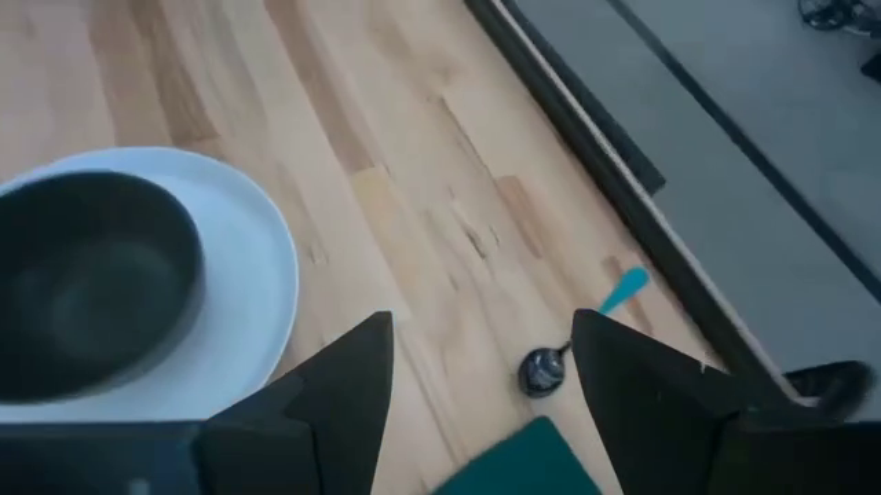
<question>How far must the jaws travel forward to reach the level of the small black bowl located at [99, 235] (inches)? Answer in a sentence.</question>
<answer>Ignoring sideways offset, the small black bowl located at [99, 235] is ahead of the fingertips along the approach axis by 8.1 in.</answer>
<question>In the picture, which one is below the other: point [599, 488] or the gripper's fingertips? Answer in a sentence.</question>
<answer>Point [599, 488] appears below the gripper's fingertips in the picture.</answer>
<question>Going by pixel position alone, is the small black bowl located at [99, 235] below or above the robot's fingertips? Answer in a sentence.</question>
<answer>In the picture, the small black bowl located at [99, 235] is above the robot's fingertips.</answer>
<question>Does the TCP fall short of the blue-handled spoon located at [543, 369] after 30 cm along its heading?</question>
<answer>no</answer>
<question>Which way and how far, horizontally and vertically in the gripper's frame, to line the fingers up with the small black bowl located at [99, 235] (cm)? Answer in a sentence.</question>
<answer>The sideways and vertical offset from the gripper's axis to the small black bowl located at [99, 235] is 25.7 cm left and 4.6 cm down.</answer>
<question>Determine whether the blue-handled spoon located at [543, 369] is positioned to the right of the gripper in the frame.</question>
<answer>yes</answer>
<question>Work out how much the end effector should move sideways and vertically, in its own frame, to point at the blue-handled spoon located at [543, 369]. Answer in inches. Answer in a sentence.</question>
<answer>The in-plane displacement from the gripper axis to the blue-handled spoon located at [543, 369] amounts to 2.7 in right and 6.0 in down.</answer>
